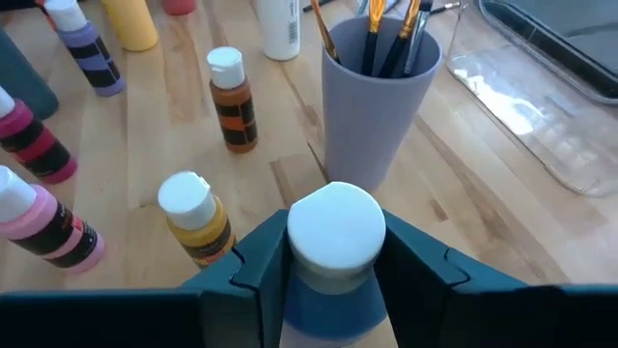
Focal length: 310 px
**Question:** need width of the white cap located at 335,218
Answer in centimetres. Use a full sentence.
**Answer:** The span of the white cap located at 335,218 from edge to edge is 2.7 cm.

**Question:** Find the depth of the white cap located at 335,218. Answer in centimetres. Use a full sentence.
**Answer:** The white cap located at 335,218 is at a depth of 9.1 cm.

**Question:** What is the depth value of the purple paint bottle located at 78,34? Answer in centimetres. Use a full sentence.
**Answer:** The distance from the camera to the purple paint bottle located at 78,34 is 30.4 cm.

